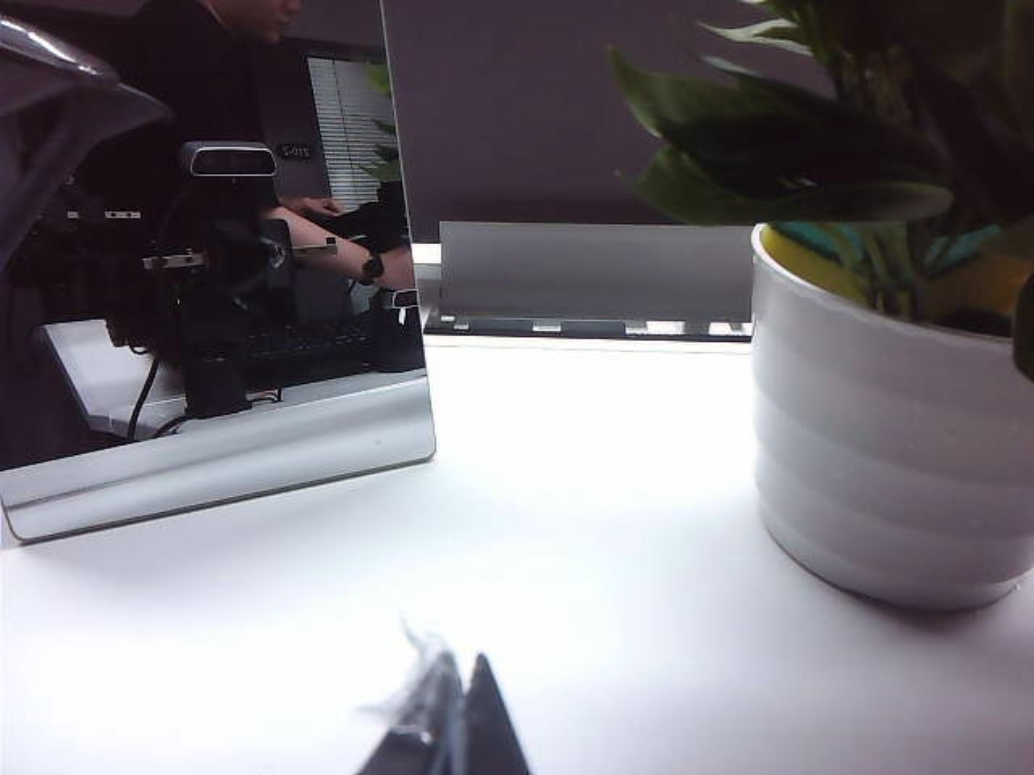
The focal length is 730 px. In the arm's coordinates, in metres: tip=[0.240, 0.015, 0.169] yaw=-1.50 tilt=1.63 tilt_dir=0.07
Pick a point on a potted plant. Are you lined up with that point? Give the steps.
Potted plant: pixel (889, 186)
Where the gripper would land if lowered straight down: below the picture
Error right in the picture ≈ 0.100 m
Error up in the picture ≈ 0.120 m
Picture right, in the arm's axes = (cos(yaw), sin(yaw)) = (cos(-1.50), sin(-1.50)) = (0.071, -0.997)
Picture up, in the arm's axes = (-sin(yaw), cos(yaw)) = (0.997, 0.071)
Move = error right * picture right + error up * picture up = 0.100 * (0.071, -0.997) + 0.120 * (0.997, 0.071) = (0.127, -0.091) m
New position = tip + move = (0.240, 0.015) + (0.127, -0.091) = (0.367, -0.076) m
Distance to move = sqrt(0.127^2 + (-0.091)^2) = 0.156 m
Lined up (within 0.02 m)? 0.156 >= 0.02, so no
